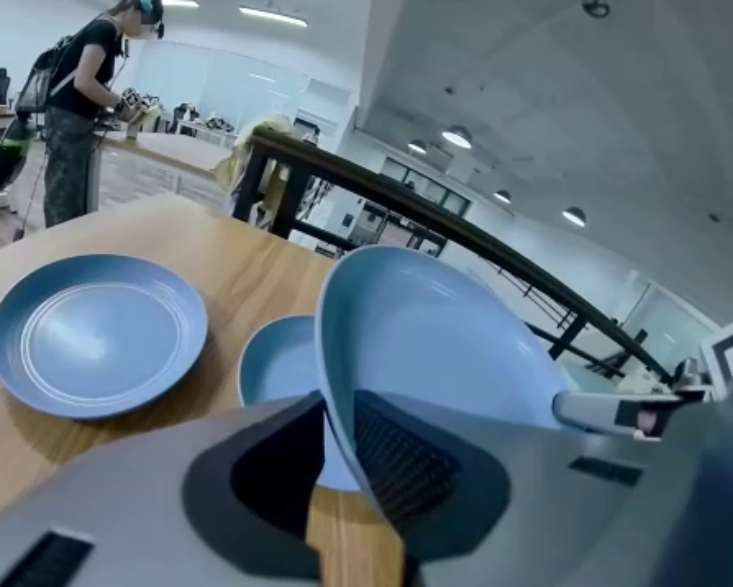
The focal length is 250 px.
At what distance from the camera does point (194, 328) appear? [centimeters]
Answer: 24.7 centimeters
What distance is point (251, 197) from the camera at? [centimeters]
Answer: 70.0 centimeters
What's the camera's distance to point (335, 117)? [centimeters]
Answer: 407.8 centimeters
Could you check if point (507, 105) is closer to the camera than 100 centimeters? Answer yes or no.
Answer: no
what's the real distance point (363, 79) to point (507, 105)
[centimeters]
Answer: 251.7 centimeters
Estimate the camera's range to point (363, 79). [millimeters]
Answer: 2548 millimeters
